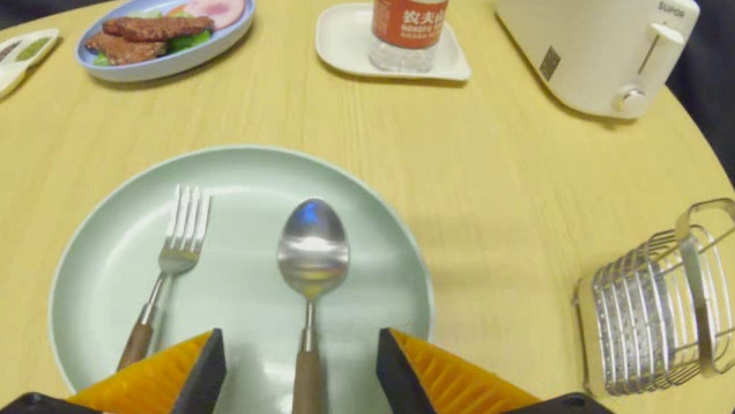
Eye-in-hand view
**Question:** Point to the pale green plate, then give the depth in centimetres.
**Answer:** (111,296), 17.4 cm

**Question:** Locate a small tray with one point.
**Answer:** (342,41)

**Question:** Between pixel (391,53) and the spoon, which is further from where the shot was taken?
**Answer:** Pixel (391,53).

